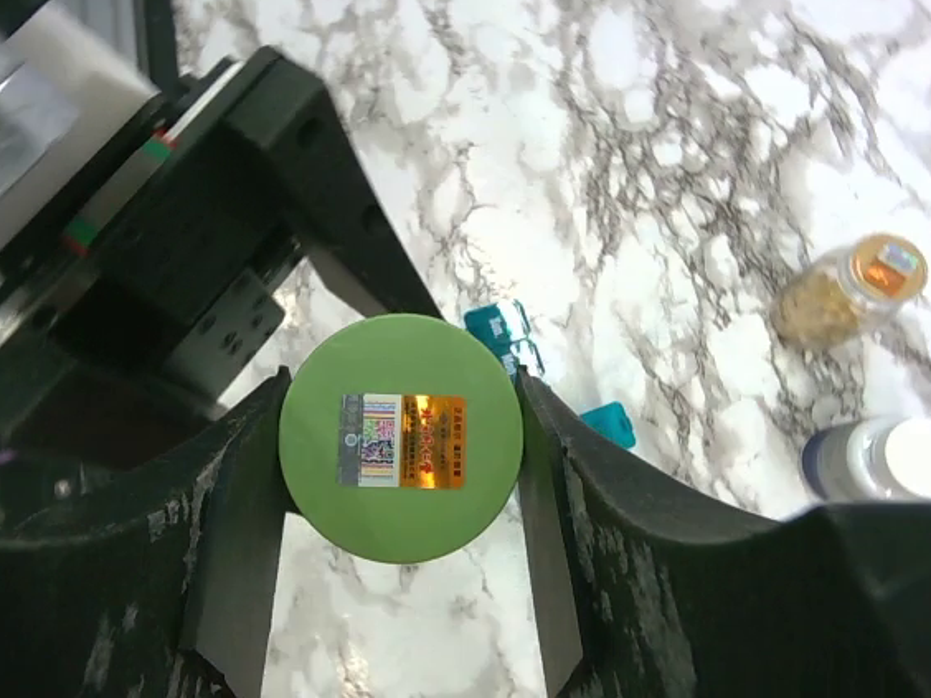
What direction, left or right, puts the gripper in line with the lid at (887, 264)? Answer: right
If the hand keeps moving straight where it points, how far until the fingertips are level with the lid at (887, 264), in centimetres? Answer: 15.3
